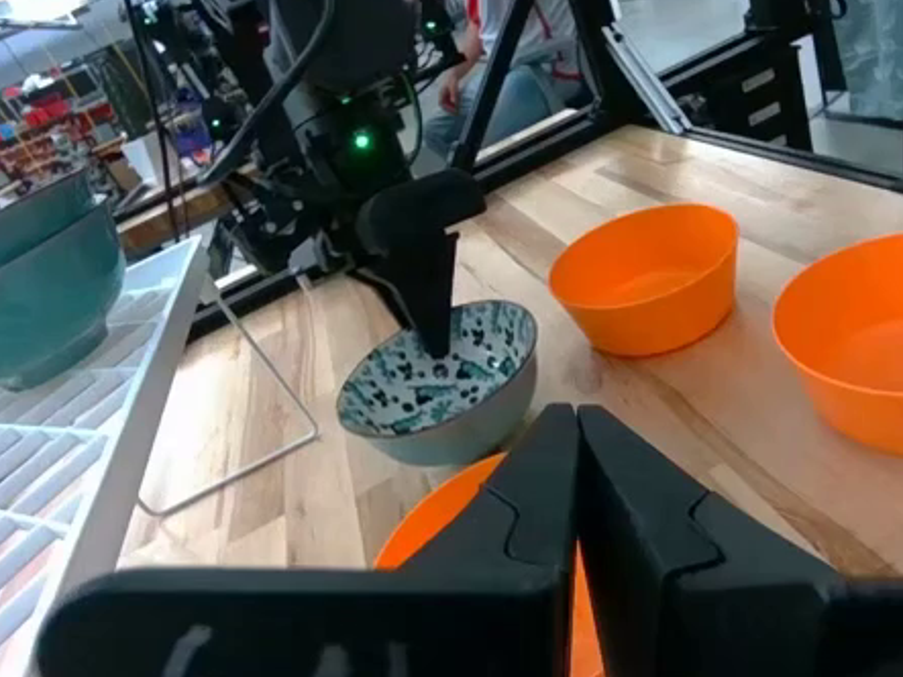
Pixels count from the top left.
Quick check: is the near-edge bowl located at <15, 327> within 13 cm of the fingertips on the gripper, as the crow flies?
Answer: no
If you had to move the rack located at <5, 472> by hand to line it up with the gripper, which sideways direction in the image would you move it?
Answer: right
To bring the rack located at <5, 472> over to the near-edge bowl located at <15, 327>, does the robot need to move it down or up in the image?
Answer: up
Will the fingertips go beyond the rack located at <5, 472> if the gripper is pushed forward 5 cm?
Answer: no
